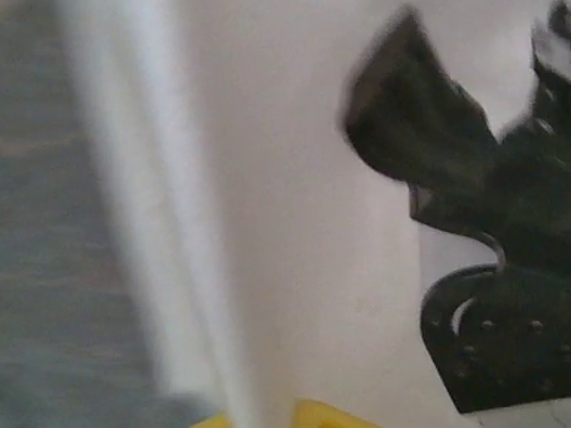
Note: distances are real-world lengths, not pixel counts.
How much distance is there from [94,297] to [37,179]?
12.9 cm

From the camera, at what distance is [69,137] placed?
0.437m

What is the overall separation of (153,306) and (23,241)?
0.130 metres

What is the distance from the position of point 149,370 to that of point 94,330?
4.9 cm

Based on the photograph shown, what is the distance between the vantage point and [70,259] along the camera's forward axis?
0.368 meters

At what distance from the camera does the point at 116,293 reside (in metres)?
0.340

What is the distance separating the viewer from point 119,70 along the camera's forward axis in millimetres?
459

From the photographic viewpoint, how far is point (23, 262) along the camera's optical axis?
1.256ft

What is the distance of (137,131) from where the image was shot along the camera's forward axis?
411mm

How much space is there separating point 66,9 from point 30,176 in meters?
0.203

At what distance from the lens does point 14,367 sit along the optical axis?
33.9 centimetres

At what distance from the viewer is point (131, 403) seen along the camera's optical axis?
0.298 meters

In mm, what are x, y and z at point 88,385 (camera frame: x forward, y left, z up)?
(313, 106, -93)

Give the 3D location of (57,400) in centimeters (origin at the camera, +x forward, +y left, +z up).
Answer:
(31.5, 12.4, -10.1)

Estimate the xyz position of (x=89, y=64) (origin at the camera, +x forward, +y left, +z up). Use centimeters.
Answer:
(48.0, 16.2, 12.4)

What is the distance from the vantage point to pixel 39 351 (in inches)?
13.34

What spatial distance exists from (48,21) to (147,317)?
1.181 ft
